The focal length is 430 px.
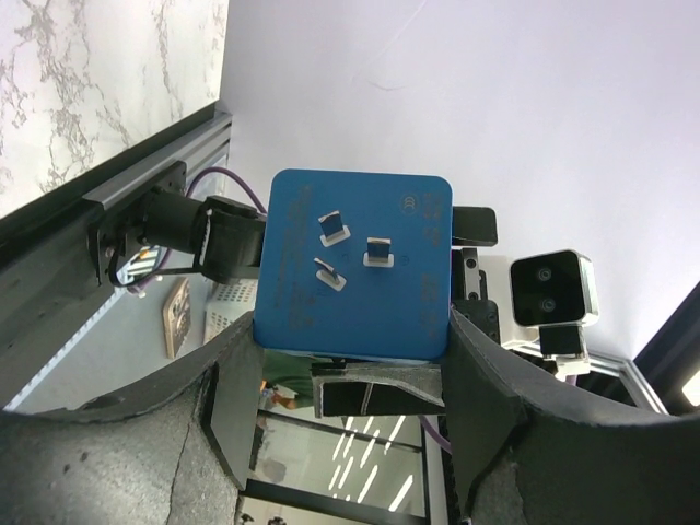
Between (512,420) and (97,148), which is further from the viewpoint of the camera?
(97,148)

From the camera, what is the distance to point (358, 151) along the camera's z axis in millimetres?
745

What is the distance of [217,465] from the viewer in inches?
3.55

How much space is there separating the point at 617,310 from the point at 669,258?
0.462 ft

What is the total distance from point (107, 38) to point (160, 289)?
0.34 meters

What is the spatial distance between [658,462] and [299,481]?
4.51 meters

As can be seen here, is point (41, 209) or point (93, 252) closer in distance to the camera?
point (41, 209)

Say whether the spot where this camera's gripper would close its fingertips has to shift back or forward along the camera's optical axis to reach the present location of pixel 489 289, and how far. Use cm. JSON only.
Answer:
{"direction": "forward", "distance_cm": 12.2}

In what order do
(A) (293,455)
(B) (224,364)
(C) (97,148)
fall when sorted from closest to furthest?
1. (B) (224,364)
2. (C) (97,148)
3. (A) (293,455)

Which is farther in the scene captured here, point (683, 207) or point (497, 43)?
point (683, 207)

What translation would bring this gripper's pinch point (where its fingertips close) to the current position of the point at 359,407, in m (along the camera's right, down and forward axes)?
(0.003, 0.053, 0.063)

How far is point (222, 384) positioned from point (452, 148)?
0.70 meters

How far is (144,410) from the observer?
0.07 m

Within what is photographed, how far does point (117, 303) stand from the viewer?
48.2cm

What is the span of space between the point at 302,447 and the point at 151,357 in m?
3.92

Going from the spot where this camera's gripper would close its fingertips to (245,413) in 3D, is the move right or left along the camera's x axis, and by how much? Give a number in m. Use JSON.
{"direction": "left", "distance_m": 0.027}

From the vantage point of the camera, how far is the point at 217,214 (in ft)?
1.46

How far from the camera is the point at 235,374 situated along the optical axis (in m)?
0.10

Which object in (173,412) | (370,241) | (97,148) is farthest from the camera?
(97,148)

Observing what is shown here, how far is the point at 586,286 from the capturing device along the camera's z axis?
0.24 meters

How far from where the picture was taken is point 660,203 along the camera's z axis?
750mm

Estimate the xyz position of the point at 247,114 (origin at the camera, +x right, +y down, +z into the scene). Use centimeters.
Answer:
(-18.5, -25.5, 72.8)

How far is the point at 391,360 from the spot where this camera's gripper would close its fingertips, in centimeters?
2.9

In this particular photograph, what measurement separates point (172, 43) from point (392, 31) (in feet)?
1.10

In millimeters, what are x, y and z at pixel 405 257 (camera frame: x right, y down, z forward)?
(15, -2, 130)

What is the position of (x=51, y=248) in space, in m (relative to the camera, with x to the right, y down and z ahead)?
(-0.245, -0.012, 0.341)

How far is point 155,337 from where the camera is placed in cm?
62.9
